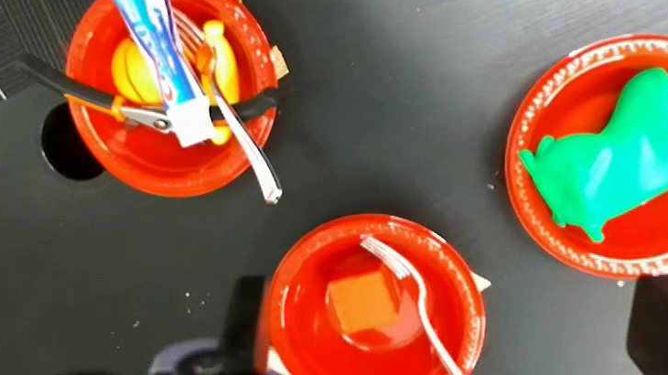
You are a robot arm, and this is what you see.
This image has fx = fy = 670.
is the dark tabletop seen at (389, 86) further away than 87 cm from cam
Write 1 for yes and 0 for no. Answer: 0
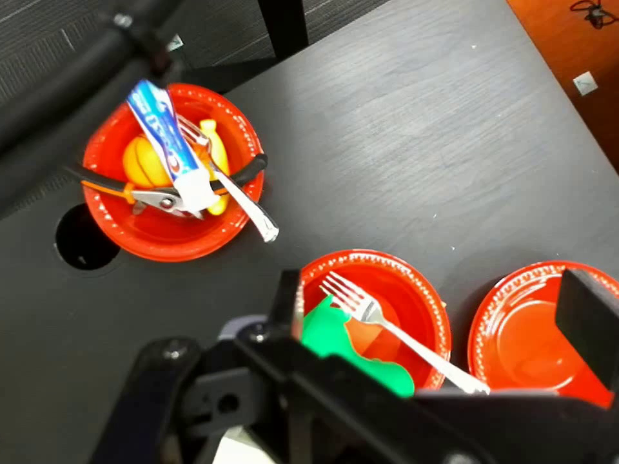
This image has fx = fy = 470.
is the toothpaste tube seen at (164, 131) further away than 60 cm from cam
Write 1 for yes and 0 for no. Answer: 0
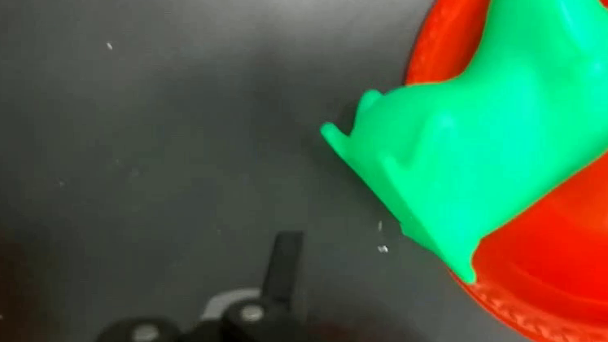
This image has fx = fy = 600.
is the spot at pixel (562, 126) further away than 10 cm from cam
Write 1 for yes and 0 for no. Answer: 1
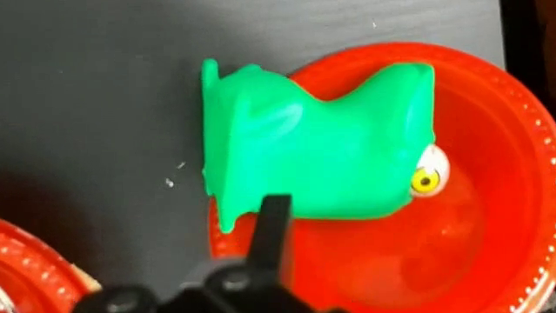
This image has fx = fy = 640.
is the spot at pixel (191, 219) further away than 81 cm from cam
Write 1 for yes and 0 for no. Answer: 0
